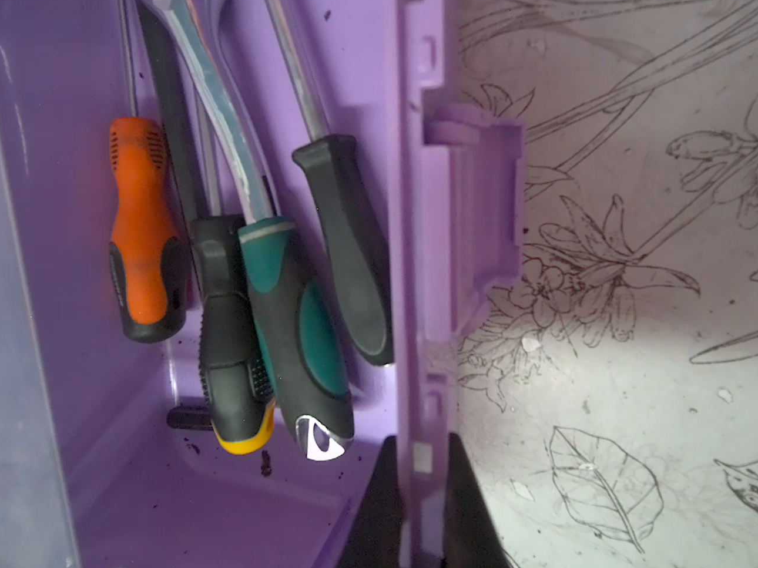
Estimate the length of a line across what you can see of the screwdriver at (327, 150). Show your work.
True size ≈ 2.1 cm
Endpoints: (293, 161), (356, 142)
Size in the image = √((356 − 293)² + (161 − 142)²) = 66 px
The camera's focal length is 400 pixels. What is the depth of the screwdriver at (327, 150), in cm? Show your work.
Distance = focal length × true size ÷ size in the image = 400 × 2.1 ÷ 66 = 12.7 cm
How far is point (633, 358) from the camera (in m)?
0.13
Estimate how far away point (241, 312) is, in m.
0.14
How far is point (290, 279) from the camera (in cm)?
13.6
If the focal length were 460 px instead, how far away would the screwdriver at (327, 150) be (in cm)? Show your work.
Distance = focal length × true size ÷ size in the image = 460 × 2.1 ÷ 66 = 14.6 cm
